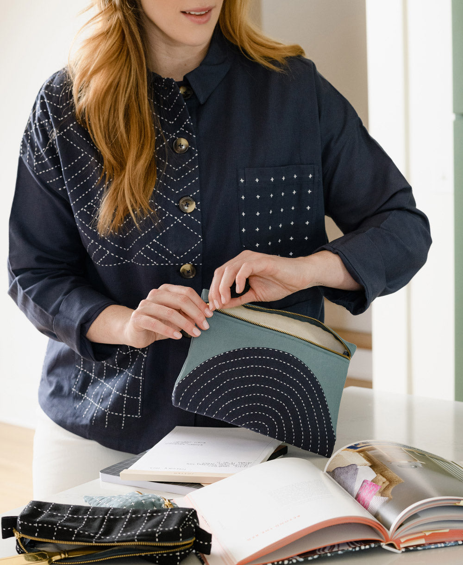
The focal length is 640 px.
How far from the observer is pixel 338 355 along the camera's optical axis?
0.99 meters

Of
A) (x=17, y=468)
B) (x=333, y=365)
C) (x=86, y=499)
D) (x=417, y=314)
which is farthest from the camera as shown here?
(x=17, y=468)

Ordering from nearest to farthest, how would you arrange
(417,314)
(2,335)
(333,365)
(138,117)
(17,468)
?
(333,365) < (138,117) < (417,314) < (17,468) < (2,335)

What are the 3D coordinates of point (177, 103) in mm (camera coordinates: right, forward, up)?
(-101, 1180, 331)

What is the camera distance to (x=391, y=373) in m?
2.26

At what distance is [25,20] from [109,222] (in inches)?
105

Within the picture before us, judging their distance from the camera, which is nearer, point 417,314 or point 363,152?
point 363,152

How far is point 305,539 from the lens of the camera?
0.69m

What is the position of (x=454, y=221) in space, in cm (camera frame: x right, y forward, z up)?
(72, 205, 20)

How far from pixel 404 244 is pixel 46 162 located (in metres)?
0.68

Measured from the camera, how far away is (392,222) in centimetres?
114

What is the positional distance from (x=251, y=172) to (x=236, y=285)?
303mm

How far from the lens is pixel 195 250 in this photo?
114 centimetres

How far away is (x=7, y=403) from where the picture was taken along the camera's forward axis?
3.69 m

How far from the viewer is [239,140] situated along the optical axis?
1.17 metres

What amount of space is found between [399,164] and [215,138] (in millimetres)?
1140

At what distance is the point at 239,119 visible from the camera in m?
1.18

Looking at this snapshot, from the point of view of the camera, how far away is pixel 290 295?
119cm

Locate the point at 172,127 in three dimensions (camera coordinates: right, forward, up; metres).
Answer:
(-0.11, 1.18, 0.29)

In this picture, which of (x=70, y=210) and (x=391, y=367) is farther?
(x=391, y=367)

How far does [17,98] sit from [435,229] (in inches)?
94.6

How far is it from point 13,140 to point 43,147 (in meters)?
2.48

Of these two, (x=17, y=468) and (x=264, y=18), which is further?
(x=17, y=468)
